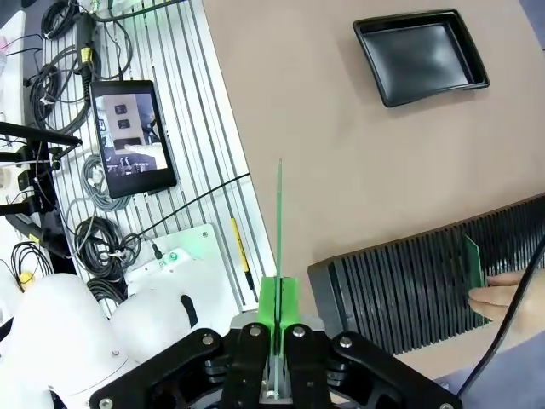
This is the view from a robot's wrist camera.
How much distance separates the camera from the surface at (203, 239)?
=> about 0.60 metres
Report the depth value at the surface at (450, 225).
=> about 0.40 metres
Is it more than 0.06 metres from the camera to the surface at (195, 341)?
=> yes
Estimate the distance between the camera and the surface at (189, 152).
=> about 0.60 metres
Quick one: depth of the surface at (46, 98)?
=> about 0.62 metres
